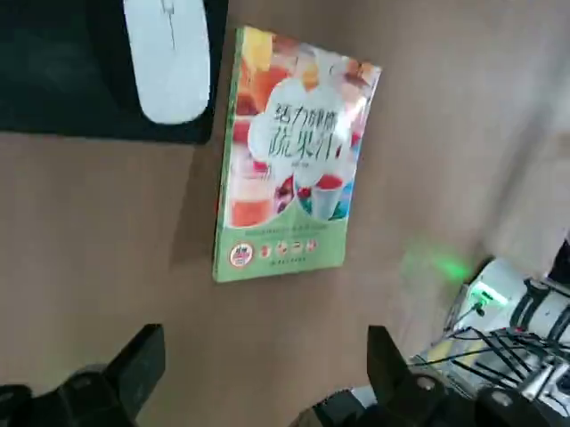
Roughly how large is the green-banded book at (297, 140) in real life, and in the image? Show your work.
Actual span ≈ 24.3 cm
Edge pixels: (282, 273), (309, 45)
Span in pixels = √((309 - 282)² + (273 - 45)²) = 230 px
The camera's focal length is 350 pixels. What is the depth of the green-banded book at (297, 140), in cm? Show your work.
Distance = focal length · actual span / span in pixels = 350 · 24.3 / 230 = 37.0 cm
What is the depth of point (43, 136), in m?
0.246
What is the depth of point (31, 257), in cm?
27.4
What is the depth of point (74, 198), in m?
0.274
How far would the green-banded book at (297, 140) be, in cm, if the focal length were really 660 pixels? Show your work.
Distance = focal length · actual span / span in pixels = 660 · 24.3 / 230 = 69.7 cm
